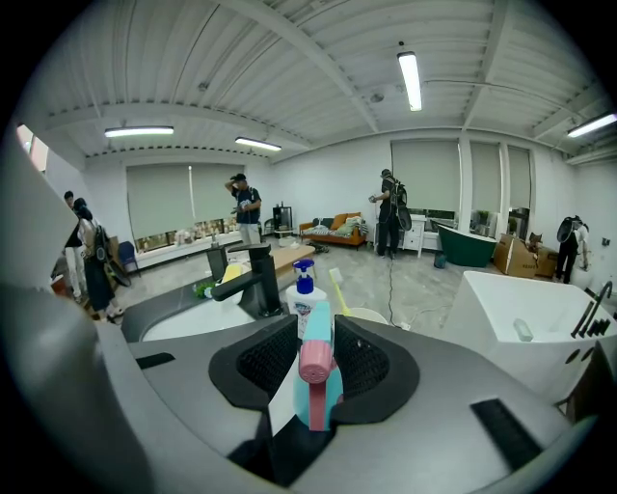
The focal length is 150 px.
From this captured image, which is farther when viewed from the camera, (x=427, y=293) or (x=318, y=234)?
(x=318, y=234)

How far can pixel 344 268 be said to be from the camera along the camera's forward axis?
2328mm

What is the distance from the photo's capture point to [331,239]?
137.04 inches

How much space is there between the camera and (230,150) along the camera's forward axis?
352.2cm

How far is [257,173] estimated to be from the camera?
4466 millimetres

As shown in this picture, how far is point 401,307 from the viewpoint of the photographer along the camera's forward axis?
4.295 feet

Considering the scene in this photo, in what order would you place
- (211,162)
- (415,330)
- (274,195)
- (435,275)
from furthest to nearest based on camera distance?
1. (274,195)
2. (211,162)
3. (435,275)
4. (415,330)

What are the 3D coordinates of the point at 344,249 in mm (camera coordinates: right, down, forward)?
(701, 78, 3285)

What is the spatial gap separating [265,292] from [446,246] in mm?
3075

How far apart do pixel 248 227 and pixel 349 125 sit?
10.223 feet

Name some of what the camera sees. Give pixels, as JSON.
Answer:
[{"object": "spray bottle", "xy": [313, 387]}]

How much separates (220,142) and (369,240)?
4.63m

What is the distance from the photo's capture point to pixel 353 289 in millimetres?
1722

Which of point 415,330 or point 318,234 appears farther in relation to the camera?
point 318,234

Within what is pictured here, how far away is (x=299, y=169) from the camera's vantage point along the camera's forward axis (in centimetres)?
420.8

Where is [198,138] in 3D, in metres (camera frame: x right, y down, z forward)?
(-2.732, -2.535, 2.408)

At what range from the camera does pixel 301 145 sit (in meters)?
3.38

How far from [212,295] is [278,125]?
3684mm
